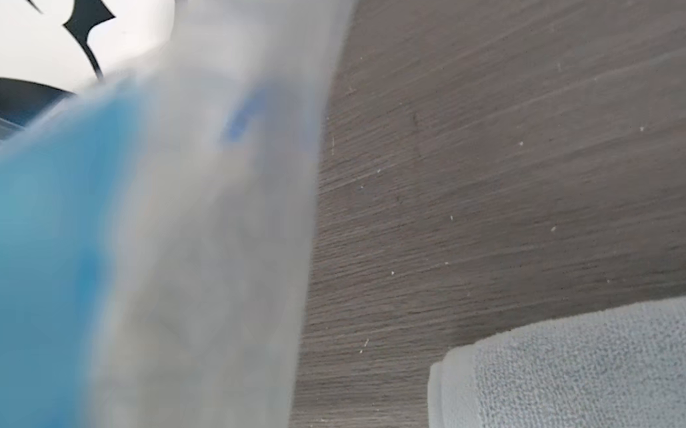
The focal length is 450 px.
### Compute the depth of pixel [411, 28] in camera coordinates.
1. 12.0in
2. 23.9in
1

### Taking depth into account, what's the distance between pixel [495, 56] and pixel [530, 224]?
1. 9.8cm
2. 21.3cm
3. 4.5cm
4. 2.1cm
1

